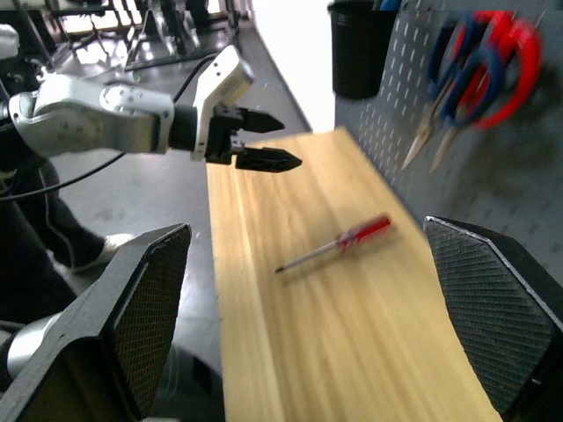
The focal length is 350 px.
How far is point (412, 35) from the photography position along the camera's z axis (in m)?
0.401

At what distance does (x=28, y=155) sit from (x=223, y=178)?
32.9 centimetres

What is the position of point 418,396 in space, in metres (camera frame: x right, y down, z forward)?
(0.132, 0.175, 0.316)

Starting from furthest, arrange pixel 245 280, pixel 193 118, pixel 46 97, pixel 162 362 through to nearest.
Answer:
pixel 245 280 > pixel 193 118 > pixel 46 97 > pixel 162 362

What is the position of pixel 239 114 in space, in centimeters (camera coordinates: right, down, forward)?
(-4.1, -10.4, 37.4)

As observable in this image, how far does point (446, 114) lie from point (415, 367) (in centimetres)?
24.4

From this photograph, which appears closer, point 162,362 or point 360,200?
point 162,362

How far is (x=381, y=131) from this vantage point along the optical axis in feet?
1.884

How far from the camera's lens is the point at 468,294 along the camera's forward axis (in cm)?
8.1

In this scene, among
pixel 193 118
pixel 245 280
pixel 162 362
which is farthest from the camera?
pixel 245 280

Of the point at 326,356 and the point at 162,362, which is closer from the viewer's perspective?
the point at 162,362

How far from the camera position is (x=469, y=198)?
38.6 centimetres

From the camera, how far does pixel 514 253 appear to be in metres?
0.071

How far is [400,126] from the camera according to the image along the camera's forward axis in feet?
1.638

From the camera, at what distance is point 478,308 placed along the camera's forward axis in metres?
0.077

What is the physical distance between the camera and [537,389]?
0.205ft

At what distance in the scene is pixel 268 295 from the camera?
16.59 inches

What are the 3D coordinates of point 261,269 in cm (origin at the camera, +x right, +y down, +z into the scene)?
(-2.0, 7.9, 45.3)

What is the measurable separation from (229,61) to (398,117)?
11.02 inches

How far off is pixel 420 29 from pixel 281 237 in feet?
1.012

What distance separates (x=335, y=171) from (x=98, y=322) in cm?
56.2

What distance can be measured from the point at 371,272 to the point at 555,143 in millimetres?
235

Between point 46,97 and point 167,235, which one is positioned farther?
point 46,97
